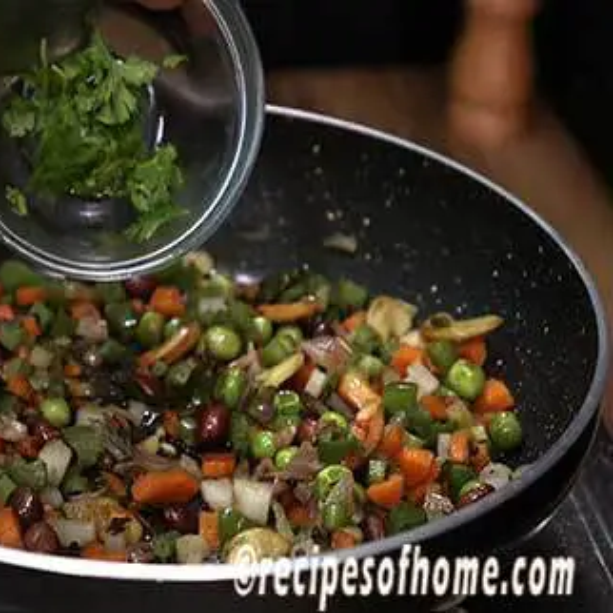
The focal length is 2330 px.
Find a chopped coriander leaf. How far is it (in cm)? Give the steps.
Location: (94, 136)
Endpoints: (40, 67), (166, 223)
Span in pixels = √((166 − 40)² + (223 − 67)²) = 201 px
True span ≈ 5.3 cm
Distance from the camera = focal length × true span / span in pixels = 2330 × 5.3 / 201 = 61.4 cm
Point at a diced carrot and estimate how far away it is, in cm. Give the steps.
Location: (164, 488)
Endpoints: (134, 490), (198, 484)
Span in pixels = √((198 − 134)² + (490 − 484)²) = 64 px
True span ≈ 1.7 cm
Distance from the camera = focal length × true span / span in pixels = 2330 × 1.7 / 64 = 61.9 cm
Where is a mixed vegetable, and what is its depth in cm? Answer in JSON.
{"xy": [155, 408], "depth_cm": 64.0}
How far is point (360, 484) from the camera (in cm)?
60.5
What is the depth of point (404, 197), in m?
0.668
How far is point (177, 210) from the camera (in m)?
0.613
